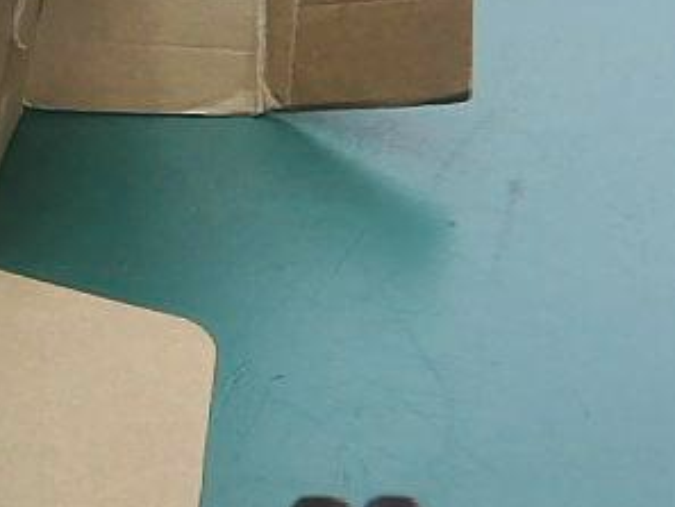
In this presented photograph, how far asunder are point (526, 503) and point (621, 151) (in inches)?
7.85

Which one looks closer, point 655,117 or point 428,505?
point 428,505

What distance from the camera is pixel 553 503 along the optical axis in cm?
33.7

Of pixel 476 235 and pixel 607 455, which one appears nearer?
pixel 607 455

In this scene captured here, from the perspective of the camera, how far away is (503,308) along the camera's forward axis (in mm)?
403

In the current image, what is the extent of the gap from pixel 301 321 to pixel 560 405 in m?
0.09

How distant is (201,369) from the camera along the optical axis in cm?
36.8

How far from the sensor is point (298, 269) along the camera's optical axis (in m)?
0.41

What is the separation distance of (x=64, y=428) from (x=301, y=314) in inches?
3.60

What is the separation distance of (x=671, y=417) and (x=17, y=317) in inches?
8.71

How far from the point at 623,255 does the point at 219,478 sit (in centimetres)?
18.4

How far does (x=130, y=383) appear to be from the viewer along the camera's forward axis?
362mm

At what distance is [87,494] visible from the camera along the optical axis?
0.33 metres

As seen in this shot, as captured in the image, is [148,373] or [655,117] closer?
[148,373]

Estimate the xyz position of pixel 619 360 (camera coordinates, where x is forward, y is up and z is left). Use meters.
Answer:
(0.386, -0.037, -0.097)

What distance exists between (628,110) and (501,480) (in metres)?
0.23

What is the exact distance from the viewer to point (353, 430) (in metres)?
0.35

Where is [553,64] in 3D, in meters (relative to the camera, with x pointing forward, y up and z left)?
(0.534, 0.089, -0.102)

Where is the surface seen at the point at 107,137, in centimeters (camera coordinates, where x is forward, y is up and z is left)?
(46.7, 4.8, 9.5)

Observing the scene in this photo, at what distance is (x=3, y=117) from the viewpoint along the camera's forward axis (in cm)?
44.4

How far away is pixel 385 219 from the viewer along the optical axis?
1.436 feet
